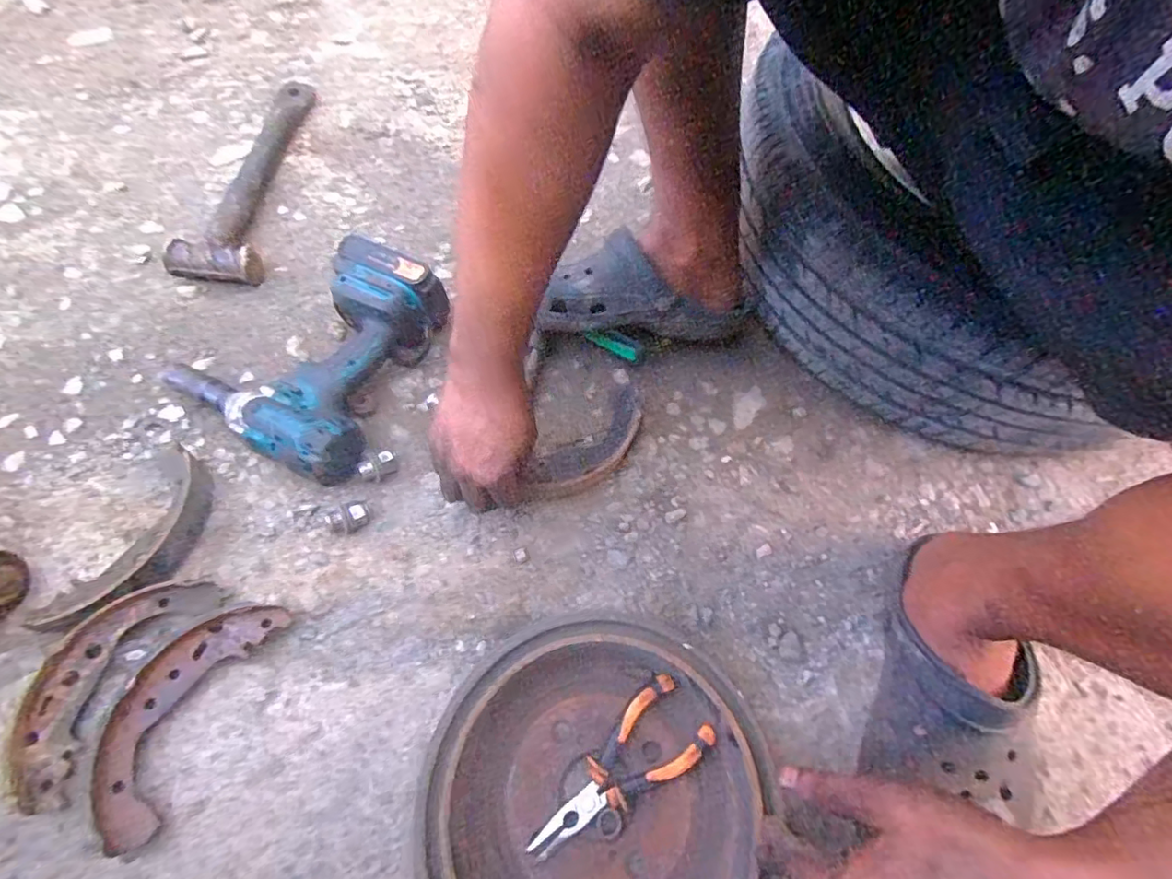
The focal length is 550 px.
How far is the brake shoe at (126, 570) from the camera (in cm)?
48.2
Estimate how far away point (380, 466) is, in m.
0.52
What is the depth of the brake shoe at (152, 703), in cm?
42.3
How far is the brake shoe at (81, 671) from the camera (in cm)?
42.6
